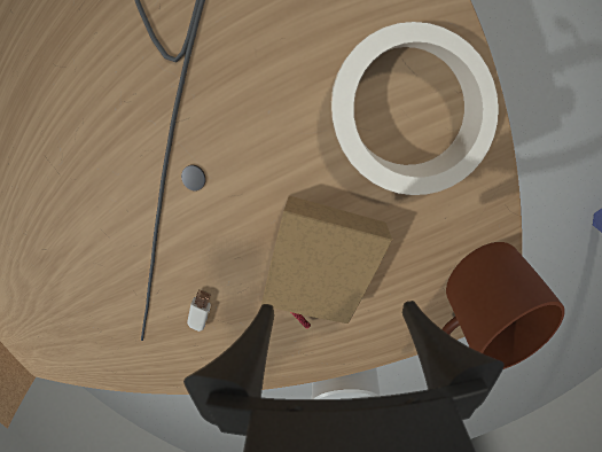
Q: Quick one: depth of the coin near x=193, y=177?
A. 18 centimetres
B. 8 centimetres
A: A. 18 centimetres
Q: Quick check: how far is the coin near x=193, y=177 from the box near x=323, y=260?
A. 21 centimetres
B. 11 centimetres
C. 43 centimetres
A: B. 11 centimetres
Q: Tell me how far it is between the mug near x=500, y=299 and the plug near x=198, y=311.
A. 25 centimetres
B. 15 centimetres
C. 9 centimetres
A: A. 25 centimetres
Q: Give me the depth of the plug near x=198, y=311.
A. 242 centimetres
B. 51 centimetres
C. 23 centimetres
D. 111 centimetres
A: C. 23 centimetres
